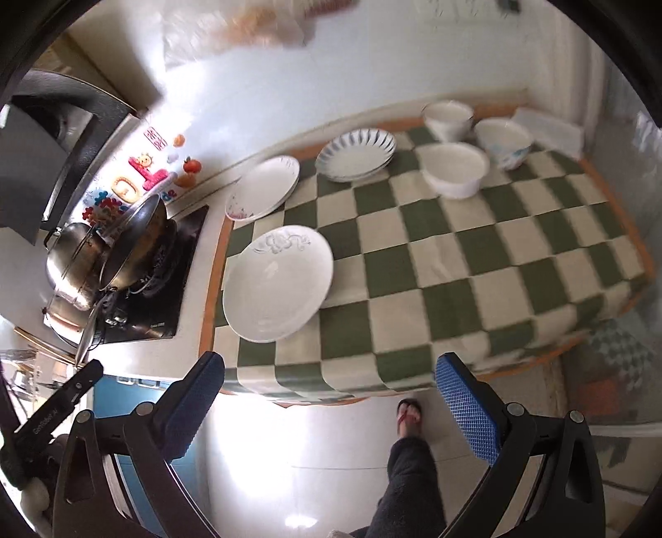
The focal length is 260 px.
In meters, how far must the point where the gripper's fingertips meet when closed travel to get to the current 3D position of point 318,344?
0.248

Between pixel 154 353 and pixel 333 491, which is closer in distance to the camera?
pixel 154 353

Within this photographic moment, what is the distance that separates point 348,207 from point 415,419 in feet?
2.721

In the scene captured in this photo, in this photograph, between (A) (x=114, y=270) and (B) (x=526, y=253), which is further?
(A) (x=114, y=270)

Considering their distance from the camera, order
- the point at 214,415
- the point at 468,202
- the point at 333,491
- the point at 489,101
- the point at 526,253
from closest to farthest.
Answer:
the point at 526,253 < the point at 468,202 < the point at 489,101 < the point at 333,491 < the point at 214,415

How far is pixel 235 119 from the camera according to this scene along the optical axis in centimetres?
53.0

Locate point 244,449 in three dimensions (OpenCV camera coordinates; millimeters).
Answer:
(-452, 899, 1084)

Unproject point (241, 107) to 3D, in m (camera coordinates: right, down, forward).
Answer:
(-0.220, -0.429, 0.501)

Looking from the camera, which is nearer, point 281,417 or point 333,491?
point 333,491

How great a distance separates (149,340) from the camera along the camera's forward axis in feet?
1.760

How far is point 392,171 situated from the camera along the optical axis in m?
0.475

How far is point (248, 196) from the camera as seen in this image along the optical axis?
1.991 feet

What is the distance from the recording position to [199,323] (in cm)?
48.8

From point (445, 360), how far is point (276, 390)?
35.9 centimetres

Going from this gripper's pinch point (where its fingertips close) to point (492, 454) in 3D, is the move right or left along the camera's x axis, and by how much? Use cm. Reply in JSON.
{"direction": "right", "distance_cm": 5.0}

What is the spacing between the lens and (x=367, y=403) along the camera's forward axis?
1.000 metres

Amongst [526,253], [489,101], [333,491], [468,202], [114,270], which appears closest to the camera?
[526,253]

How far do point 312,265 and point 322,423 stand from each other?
2.953 ft

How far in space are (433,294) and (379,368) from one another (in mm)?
128

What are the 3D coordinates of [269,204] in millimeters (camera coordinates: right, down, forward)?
(-141, -176, 568)

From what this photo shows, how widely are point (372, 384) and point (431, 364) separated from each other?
0.093 meters

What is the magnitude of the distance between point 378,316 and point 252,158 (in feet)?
1.863

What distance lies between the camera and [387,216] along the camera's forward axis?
430 mm

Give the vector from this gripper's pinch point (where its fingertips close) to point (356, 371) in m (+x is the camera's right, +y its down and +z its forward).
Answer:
(0.035, 0.089, 0.206)

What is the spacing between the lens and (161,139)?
525 millimetres

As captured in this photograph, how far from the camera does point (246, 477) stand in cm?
100.7

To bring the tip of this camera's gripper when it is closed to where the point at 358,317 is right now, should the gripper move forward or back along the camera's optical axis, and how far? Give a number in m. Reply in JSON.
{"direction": "forward", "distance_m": 0.237}
